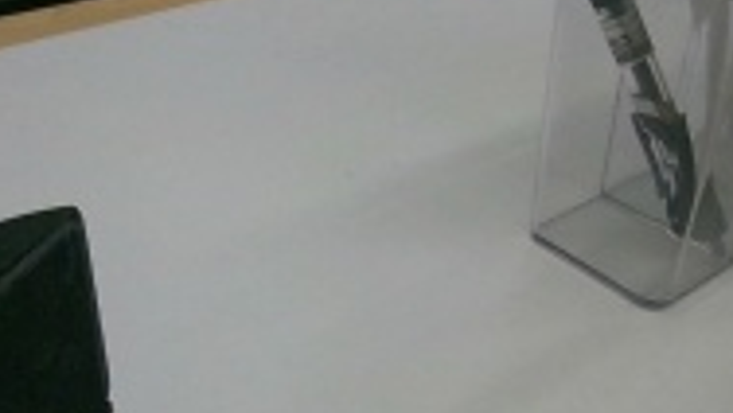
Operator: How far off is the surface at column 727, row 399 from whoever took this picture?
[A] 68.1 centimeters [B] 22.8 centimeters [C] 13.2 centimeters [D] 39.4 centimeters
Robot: B
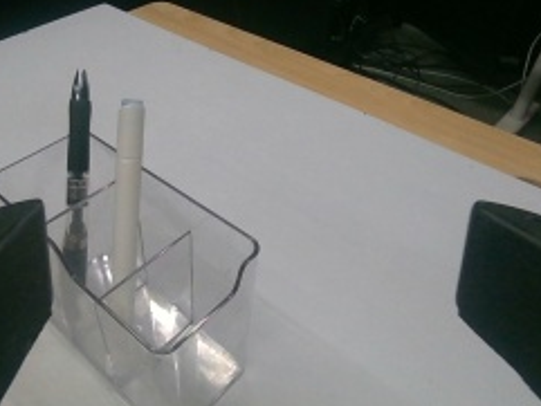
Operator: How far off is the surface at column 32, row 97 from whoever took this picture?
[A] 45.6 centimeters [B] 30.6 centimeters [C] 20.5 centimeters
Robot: A
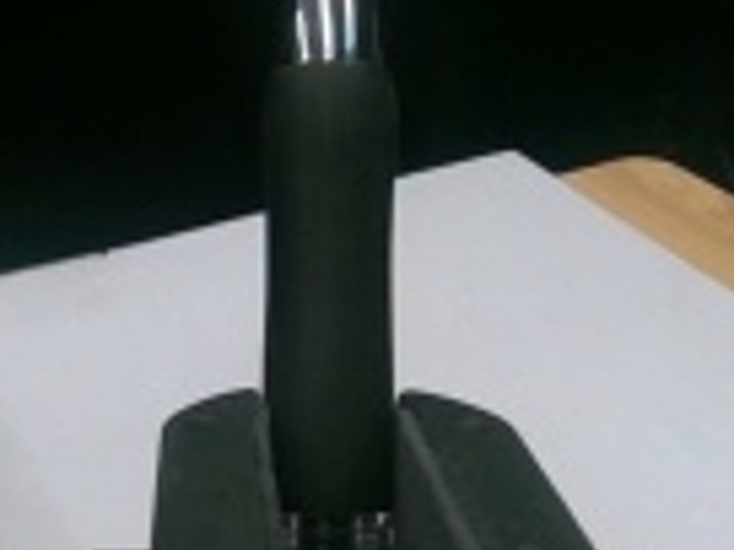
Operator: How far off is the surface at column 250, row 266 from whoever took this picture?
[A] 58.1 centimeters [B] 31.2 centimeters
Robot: A
